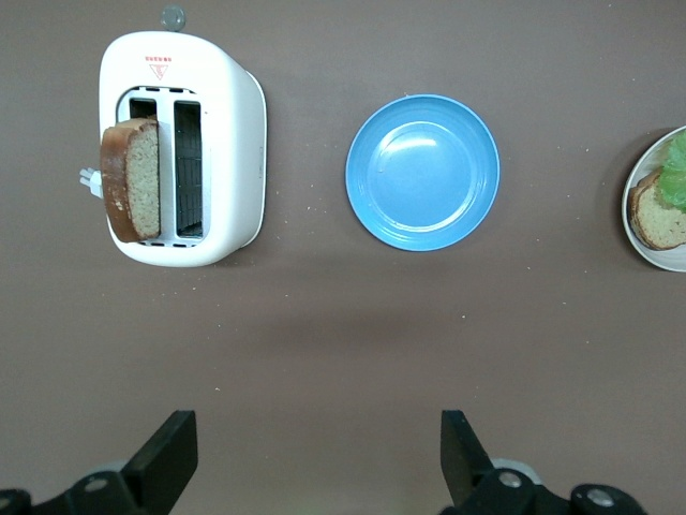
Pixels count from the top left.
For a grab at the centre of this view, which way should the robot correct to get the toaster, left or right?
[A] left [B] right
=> [A]
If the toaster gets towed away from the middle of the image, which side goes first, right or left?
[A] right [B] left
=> [B]
